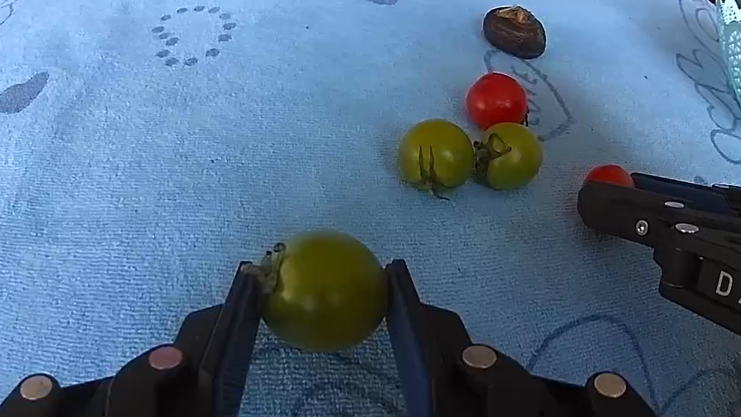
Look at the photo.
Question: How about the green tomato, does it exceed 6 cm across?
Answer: no

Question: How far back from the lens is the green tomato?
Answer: I'd say 10.1 cm.

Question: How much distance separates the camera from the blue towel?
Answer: Somewhere near 17.7 cm.

